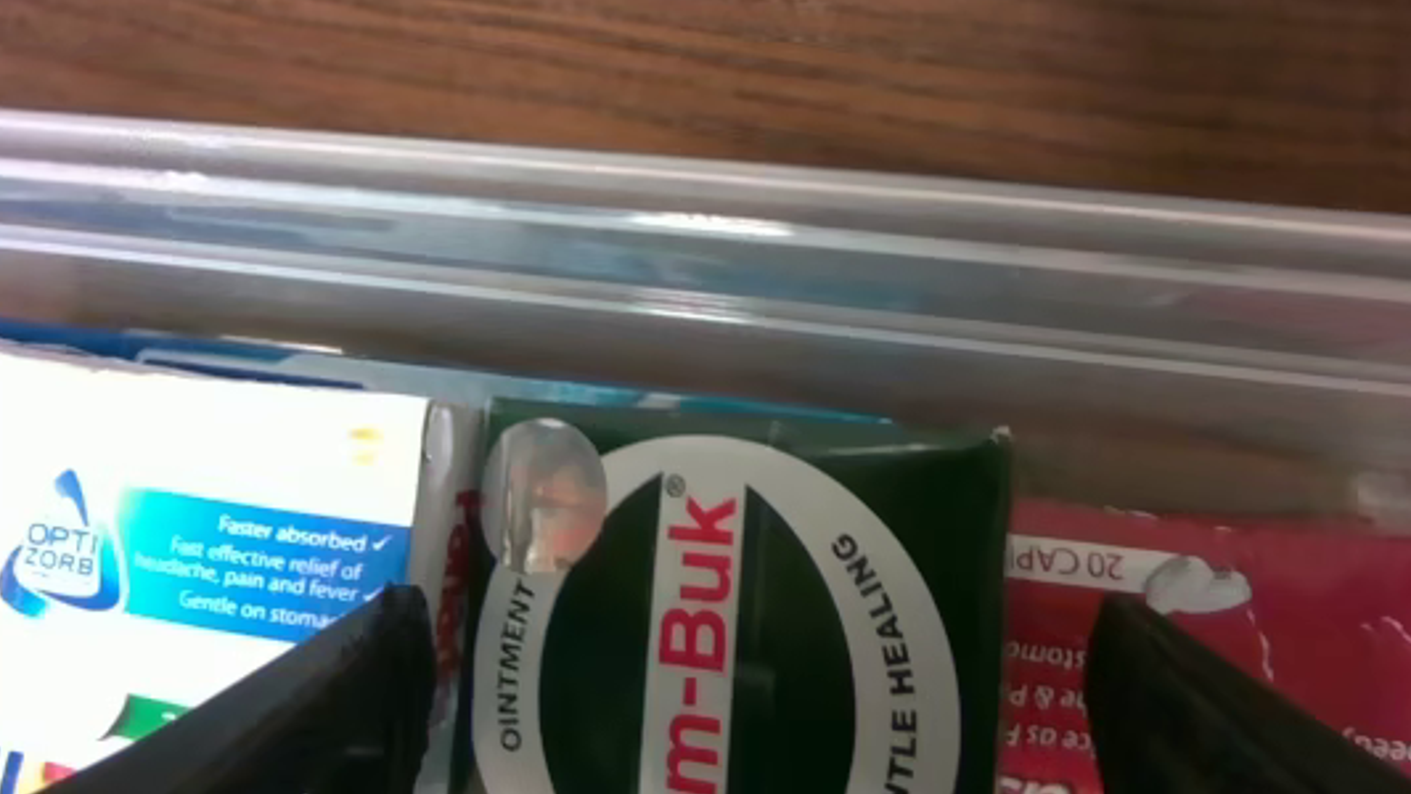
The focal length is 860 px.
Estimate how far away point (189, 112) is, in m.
0.185
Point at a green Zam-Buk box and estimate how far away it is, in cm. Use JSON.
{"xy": [739, 662], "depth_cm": 8.8}
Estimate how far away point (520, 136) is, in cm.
17.2
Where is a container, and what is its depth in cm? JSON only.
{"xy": [1237, 361], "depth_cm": 14.7}
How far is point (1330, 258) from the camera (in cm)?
14.7
